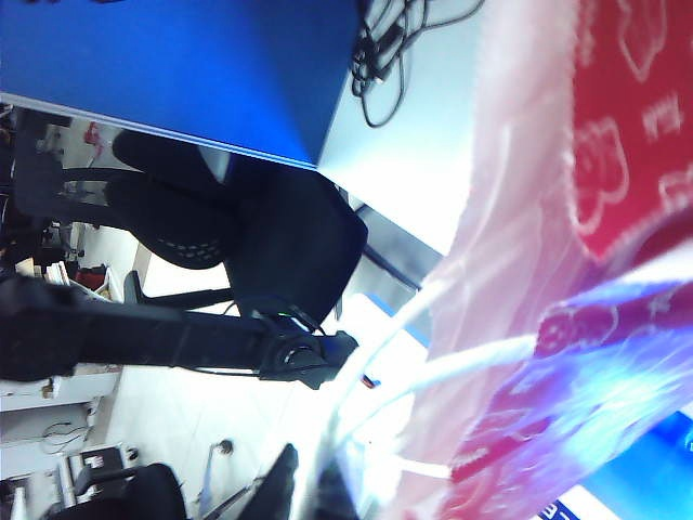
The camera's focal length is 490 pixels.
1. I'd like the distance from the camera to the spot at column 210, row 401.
2.71 m.
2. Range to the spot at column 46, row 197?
1.30 m.
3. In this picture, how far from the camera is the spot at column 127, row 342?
0.44 m.
